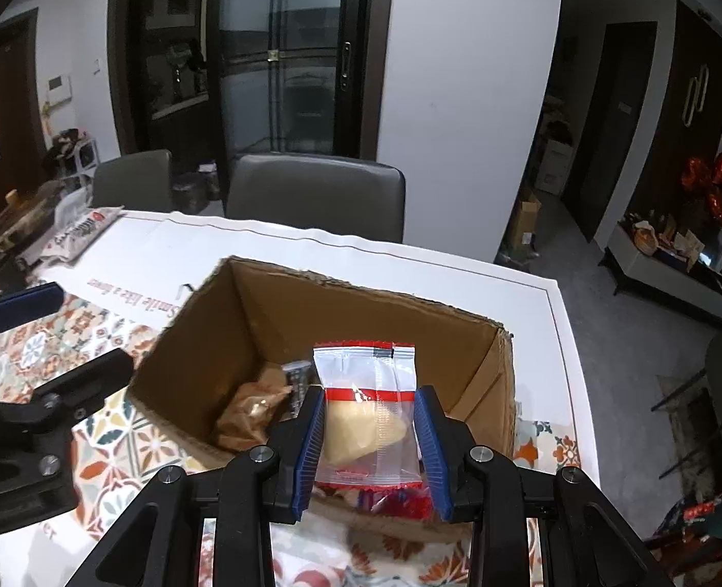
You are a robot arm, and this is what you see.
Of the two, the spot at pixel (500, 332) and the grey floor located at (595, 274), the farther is the grey floor located at (595, 274).
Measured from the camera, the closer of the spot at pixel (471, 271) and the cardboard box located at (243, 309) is the cardboard box located at (243, 309).
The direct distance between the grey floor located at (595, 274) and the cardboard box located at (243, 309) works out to 233.9 centimeters.
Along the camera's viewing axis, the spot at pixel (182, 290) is 43.6 centimeters out.
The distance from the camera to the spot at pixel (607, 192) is 188.4 centimeters.
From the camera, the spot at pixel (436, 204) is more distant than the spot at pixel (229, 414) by 101.4 centimeters.
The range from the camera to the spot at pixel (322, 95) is 114.4 centimeters.
